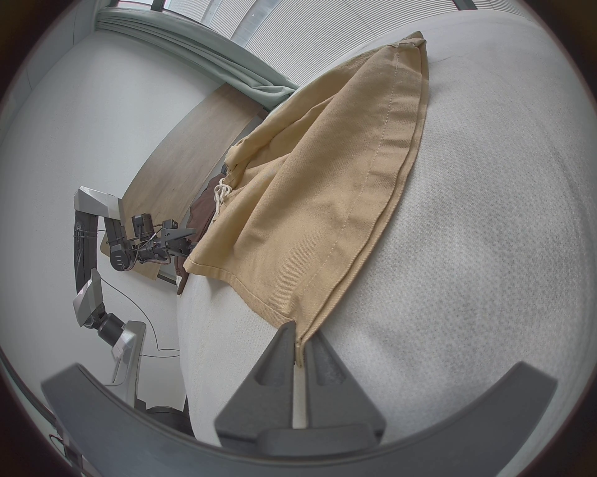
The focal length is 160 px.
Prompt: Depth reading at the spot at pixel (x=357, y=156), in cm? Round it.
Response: 12 cm

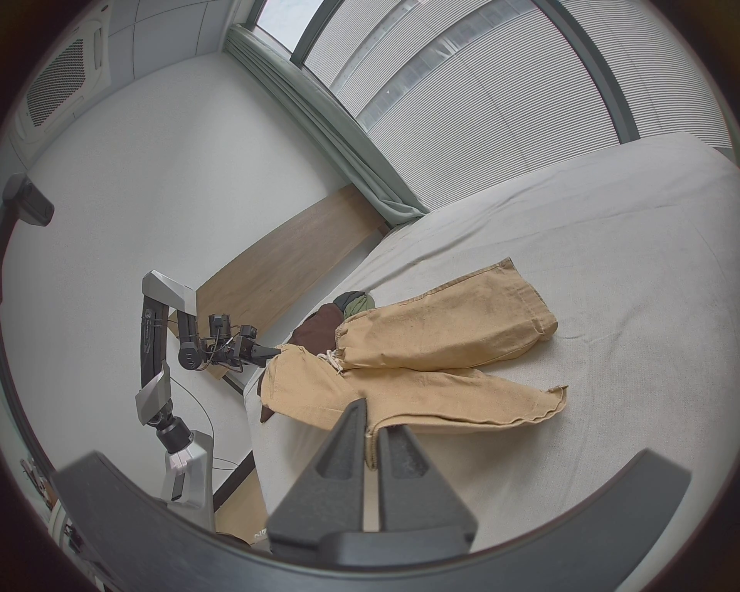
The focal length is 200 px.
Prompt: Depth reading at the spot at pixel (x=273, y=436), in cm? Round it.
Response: 40 cm

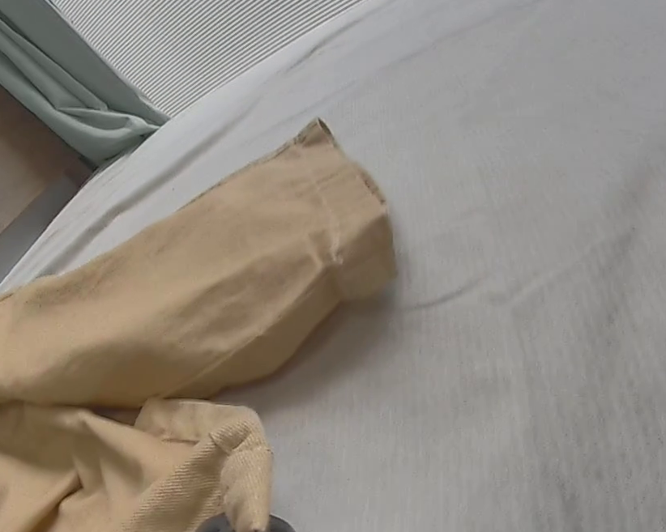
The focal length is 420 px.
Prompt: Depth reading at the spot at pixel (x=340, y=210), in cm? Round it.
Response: 20 cm

